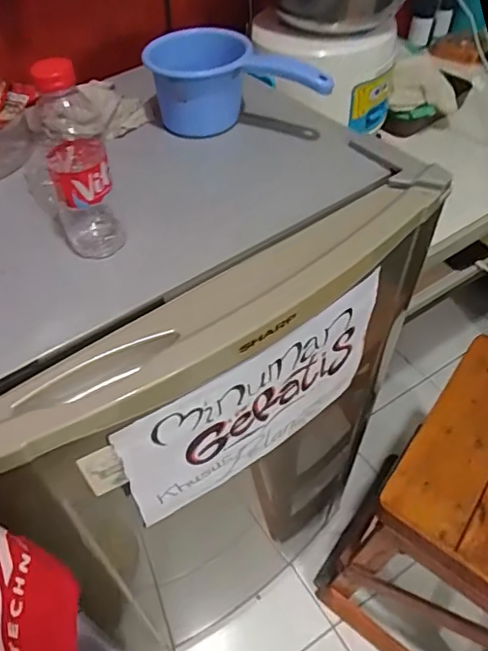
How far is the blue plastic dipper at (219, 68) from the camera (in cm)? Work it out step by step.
Edge pixels: (164, 128), (326, 75)
Physical size ≈ 19.8 cm
Apparent size = sqrt((326 - 164)^2 + (128 - 75)^2) = 170 px
Focal length ≈ 510 px
Depth = focal length * physical size / apparent size = 510 * 19.8 / 170 = 59.4 cm
